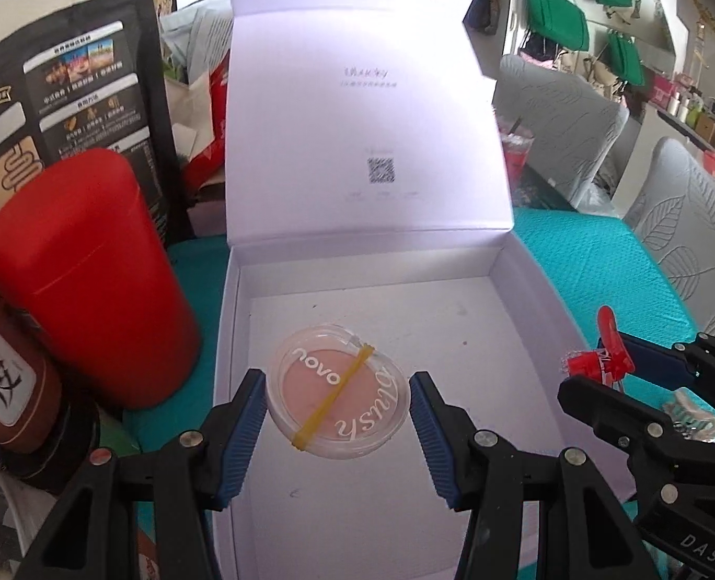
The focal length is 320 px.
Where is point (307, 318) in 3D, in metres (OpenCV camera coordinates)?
(-0.037, 0.022, 0.238)

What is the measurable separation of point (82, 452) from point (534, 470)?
190mm

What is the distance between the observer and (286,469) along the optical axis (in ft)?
0.535

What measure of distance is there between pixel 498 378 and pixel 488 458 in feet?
0.523

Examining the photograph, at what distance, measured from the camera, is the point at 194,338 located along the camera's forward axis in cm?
20.2

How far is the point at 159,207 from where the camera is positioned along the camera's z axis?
23.7cm

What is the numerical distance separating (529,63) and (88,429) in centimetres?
111.2

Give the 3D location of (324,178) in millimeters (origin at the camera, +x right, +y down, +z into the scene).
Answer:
(-22, -78, 214)

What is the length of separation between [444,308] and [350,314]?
76 millimetres

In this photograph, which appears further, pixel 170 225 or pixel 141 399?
pixel 170 225

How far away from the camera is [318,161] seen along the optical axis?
0.213 meters

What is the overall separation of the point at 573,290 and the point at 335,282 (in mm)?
245

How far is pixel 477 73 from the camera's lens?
0.231 meters

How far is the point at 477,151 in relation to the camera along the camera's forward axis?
232mm

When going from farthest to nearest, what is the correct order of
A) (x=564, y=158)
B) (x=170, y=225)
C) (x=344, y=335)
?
(x=564, y=158)
(x=170, y=225)
(x=344, y=335)

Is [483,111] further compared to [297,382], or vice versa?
[483,111]

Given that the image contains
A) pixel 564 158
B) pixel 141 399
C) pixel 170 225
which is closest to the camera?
pixel 141 399

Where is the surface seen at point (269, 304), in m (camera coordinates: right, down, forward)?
(-0.068, 0.011, 0.243)

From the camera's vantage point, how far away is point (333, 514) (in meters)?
0.147

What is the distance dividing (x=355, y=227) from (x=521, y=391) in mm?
170

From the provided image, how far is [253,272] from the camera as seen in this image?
227mm

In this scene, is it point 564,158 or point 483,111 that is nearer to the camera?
point 483,111

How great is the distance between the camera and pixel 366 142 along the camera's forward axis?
217 mm
